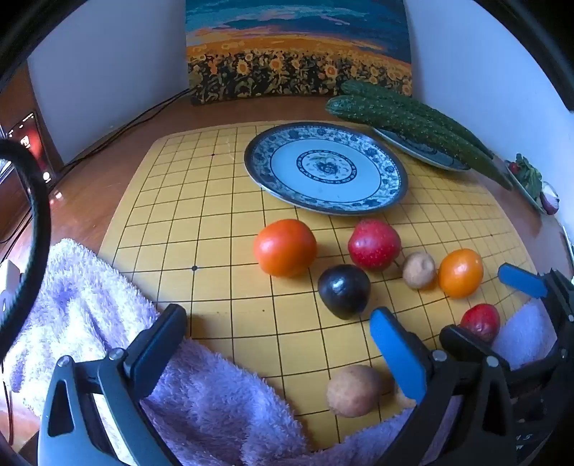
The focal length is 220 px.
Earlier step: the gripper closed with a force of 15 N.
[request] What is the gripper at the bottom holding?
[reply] Nothing, its fingers are open
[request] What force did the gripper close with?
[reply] 15 N
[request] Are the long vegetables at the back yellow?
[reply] No, they're green
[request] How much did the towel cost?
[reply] Can't tell from the photo
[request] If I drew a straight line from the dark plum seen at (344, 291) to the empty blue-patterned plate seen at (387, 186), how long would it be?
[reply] My estimate is 12.1 cm.
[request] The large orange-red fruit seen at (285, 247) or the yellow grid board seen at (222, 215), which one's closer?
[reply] The large orange-red fruit, by the look of it.
